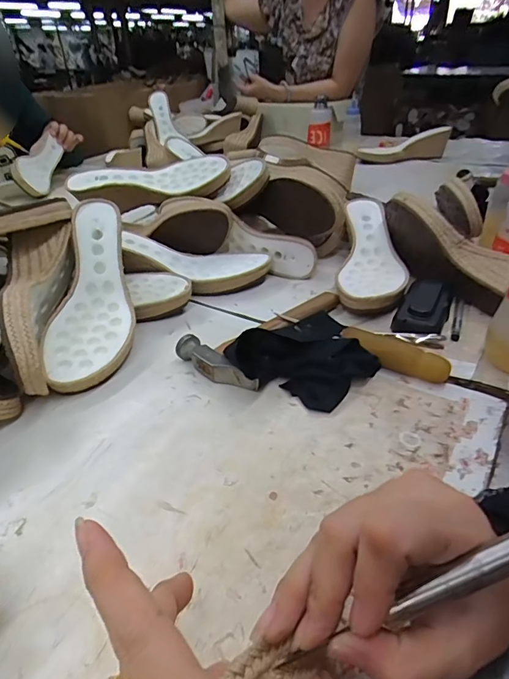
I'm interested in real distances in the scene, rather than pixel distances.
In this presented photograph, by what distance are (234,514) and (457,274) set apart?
38.8cm

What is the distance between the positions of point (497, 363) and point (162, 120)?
109.9 centimetres

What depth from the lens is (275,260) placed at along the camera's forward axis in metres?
0.601

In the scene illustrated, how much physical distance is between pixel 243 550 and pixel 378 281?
0.369 m

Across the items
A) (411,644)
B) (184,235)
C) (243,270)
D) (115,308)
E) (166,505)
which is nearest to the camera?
(411,644)

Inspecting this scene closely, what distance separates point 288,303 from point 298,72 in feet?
3.597

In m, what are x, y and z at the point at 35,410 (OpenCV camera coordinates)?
(-0.196, 0.063, 0.389)

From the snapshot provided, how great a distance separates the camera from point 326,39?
1.234 metres

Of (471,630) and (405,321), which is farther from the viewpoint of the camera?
(405,321)

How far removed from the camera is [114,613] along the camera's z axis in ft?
0.452

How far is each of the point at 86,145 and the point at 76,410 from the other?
1.440 metres

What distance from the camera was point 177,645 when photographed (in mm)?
136

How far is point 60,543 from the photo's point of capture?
0.279 meters

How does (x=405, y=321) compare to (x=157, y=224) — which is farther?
(x=157, y=224)

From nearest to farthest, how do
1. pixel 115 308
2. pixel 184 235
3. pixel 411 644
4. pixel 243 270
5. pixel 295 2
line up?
pixel 411 644, pixel 115 308, pixel 243 270, pixel 184 235, pixel 295 2

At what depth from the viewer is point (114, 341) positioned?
439mm

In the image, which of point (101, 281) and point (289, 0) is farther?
point (289, 0)

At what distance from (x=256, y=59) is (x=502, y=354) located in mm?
1357

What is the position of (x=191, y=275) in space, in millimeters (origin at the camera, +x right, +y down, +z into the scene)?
(-81, -83, 562)

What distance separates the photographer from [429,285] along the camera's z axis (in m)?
0.509

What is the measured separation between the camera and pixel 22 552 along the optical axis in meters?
0.277

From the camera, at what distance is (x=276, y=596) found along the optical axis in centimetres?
18.6

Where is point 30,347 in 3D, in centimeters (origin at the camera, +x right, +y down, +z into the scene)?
(-18.1, 0.6, 35.0)
